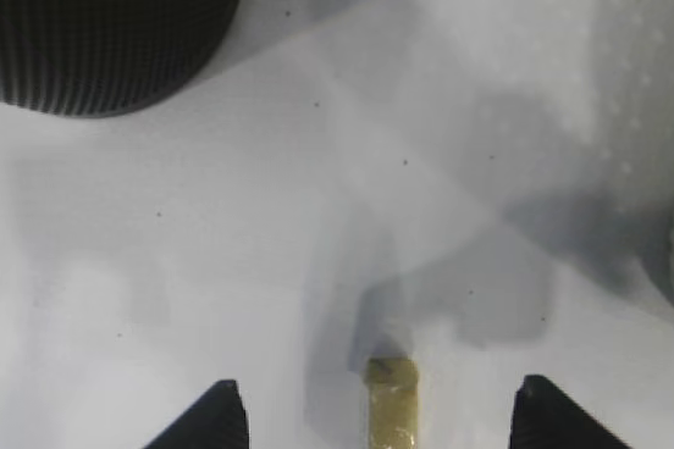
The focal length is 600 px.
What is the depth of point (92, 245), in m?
0.15
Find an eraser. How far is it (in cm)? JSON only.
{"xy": [393, 439], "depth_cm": 13.5}
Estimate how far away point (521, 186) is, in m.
0.15
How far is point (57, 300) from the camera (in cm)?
15.2
